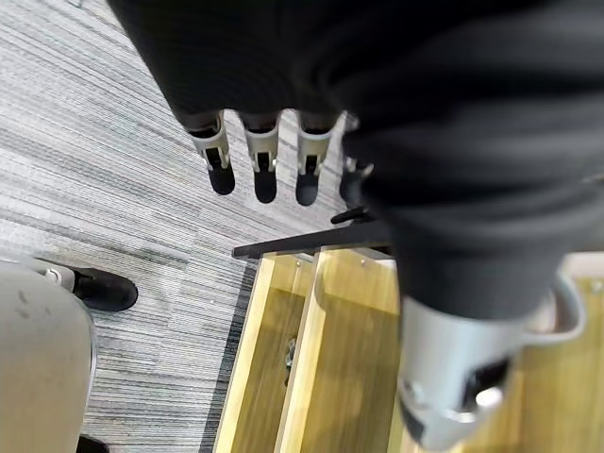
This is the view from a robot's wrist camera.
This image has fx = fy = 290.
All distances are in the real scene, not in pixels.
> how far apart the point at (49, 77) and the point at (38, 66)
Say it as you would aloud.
one inch
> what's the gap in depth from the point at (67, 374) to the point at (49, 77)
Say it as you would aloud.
fourteen inches
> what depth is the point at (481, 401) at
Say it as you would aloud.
three inches
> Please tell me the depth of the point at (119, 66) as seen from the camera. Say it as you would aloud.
twenty-two inches
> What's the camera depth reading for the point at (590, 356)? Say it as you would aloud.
thirteen inches
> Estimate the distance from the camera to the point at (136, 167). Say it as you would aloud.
twenty-three inches
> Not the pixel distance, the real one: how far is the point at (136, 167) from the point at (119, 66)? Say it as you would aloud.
eight inches
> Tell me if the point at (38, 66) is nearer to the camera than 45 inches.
yes
